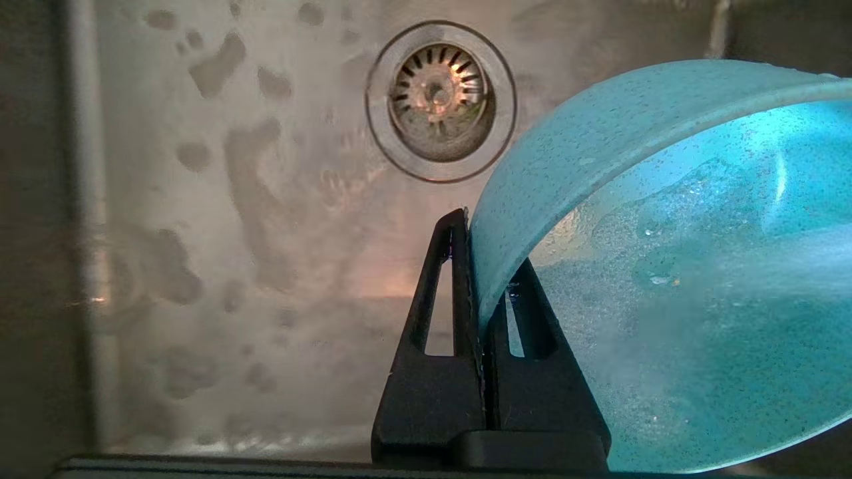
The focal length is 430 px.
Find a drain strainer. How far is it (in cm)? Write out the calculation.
Pixel: (442, 88)
Opposite edges: (367, 109), (514, 94)
Apparent span = sqrt((514 - 367)**2 + (109 - 94)**2) = 148 px
Actual span ~ 10.8 cm
Depth = focal length * actual span / apparent span = 430 * 10.8 / 148 = 31.4 cm
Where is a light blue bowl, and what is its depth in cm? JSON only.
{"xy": [684, 300], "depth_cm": 17.7}
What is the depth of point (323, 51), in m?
0.275
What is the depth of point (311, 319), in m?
0.318
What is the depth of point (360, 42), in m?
0.278
